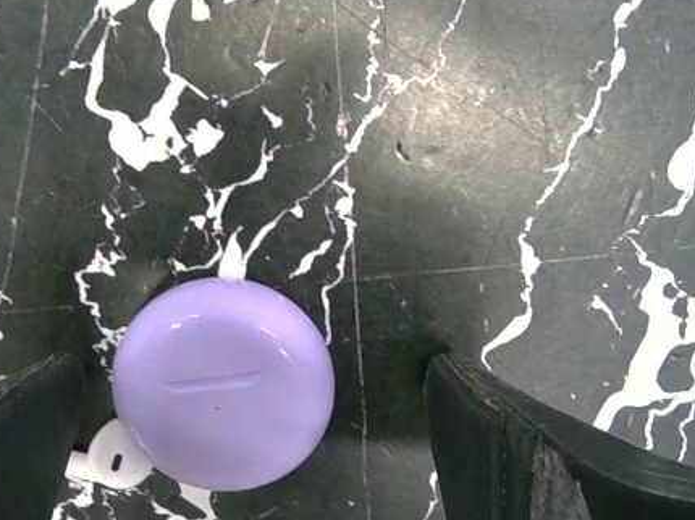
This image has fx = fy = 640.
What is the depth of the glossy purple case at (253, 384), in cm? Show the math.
Real span ≈ 4.8 cm
Opposite edges: (112, 384), (333, 384)
Span in pixels = 333 − 112 = 221 px
Distance = focal length × real span / span in pixels = 640 × 4.8 / 221 = 13.9 cm
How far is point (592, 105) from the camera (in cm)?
13.4
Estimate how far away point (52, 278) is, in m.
0.149
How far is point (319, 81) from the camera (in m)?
0.134
